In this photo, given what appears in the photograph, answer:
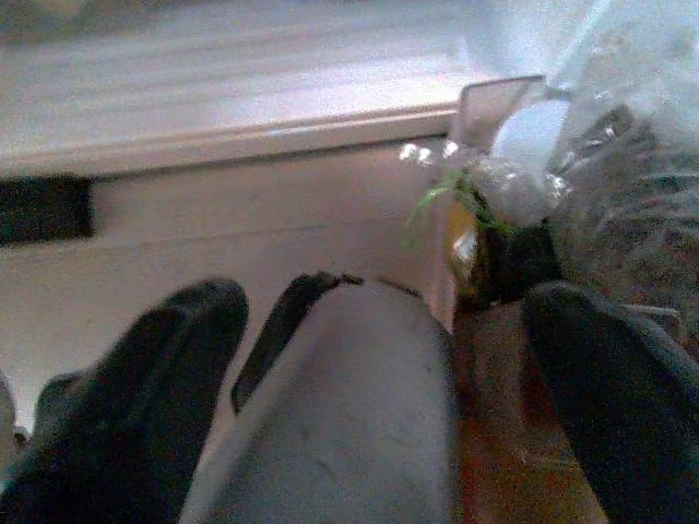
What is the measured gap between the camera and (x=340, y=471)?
90mm

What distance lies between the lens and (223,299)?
9.1 cm

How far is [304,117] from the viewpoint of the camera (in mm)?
446

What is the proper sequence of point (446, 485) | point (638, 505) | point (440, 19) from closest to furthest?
point (638, 505) → point (446, 485) → point (440, 19)

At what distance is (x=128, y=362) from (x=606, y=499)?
0.262 feet

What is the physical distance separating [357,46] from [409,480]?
430 millimetres

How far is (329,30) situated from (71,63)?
27.3cm

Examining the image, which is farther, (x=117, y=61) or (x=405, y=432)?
(x=117, y=61)

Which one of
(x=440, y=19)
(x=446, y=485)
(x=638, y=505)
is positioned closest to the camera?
(x=638, y=505)

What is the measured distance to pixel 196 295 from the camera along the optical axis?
8.4 cm

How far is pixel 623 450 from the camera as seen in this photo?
7.0 cm

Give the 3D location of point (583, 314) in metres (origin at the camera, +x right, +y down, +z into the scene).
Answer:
(0.044, 0.011, 0.082)

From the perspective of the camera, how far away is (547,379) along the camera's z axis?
3.66 inches

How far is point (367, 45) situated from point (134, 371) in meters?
0.438

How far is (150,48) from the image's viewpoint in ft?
1.496

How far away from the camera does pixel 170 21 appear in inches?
17.93

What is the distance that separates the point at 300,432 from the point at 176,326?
0.136ft

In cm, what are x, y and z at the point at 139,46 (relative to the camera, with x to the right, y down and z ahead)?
(-21.8, -21.8, 45.7)

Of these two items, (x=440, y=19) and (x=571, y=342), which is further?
(x=440, y=19)

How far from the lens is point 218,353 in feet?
0.296

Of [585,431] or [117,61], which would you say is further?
[117,61]

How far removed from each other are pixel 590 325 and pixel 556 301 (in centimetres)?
1.1

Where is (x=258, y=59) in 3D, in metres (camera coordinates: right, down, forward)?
(-0.092, -0.199, 0.445)
